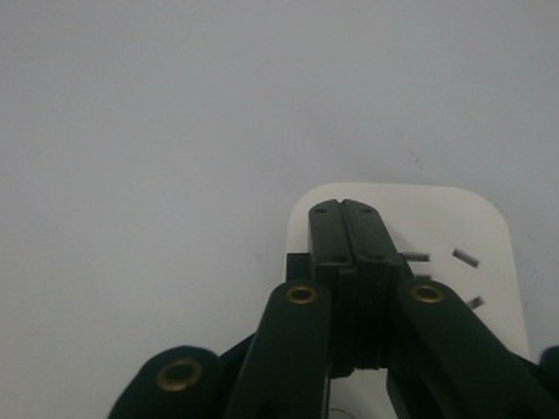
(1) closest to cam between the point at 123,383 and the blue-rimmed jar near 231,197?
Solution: No blue-rimmed jar in this image.
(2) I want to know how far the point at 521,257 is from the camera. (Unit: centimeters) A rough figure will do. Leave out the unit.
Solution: 14
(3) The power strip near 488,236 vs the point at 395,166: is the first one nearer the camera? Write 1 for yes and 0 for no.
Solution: 1
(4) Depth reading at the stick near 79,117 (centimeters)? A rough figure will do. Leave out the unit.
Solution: Stick not found.
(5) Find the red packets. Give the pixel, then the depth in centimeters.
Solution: No red packets visible.
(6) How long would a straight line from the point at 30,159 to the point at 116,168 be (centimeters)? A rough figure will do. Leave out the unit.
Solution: 4
